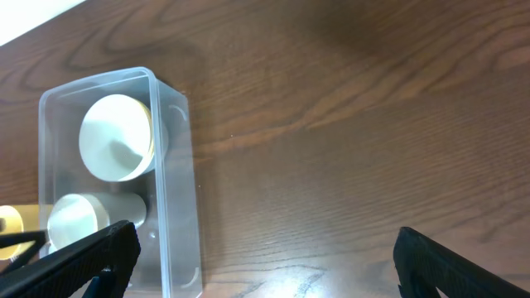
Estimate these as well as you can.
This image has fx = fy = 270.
**Question:** Does aligning the hand with the container at [166, 273] involve moving right? True or false?
**Answer:** false

**Question:** Suppose you drive the end effector forward by 22 centimetres. Would you still come up short of the container at [166, 273]? True or false?
**Answer:** false

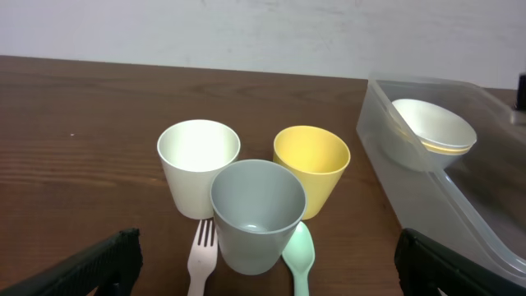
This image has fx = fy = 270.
**Question:** Does aligning the hand with the container at [459, 202] involve moving right? True or false?
**Answer:** true

**Question:** Suppose you drive the end effector forward by 20 centimetres. Would you still come up short of the container at [459, 202]? True or false?
**Answer:** false

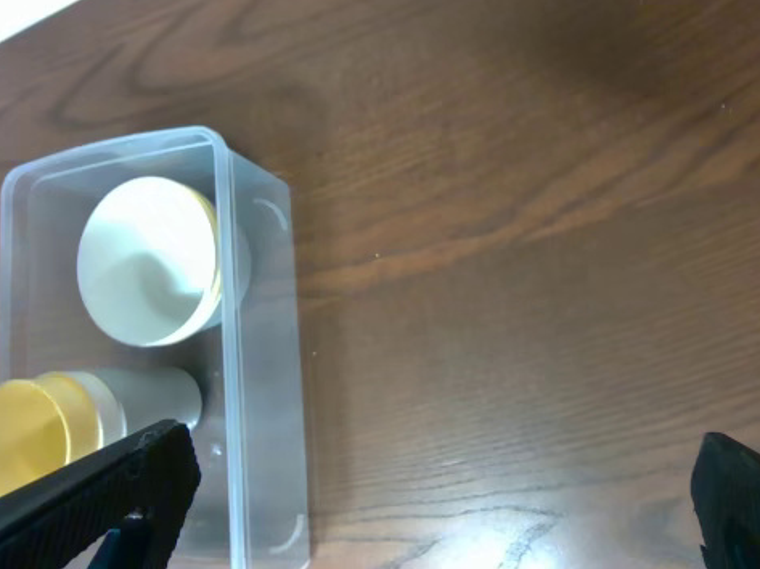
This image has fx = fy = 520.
**Question:** Does aligning the hand with the container at [246, 529] involve moving right? True or false?
**Answer:** false

**Question:** Suppose you drive the end effector forward by 5 centimetres. Would you still come up short of the container at [246, 529]? True or false?
**Answer:** true

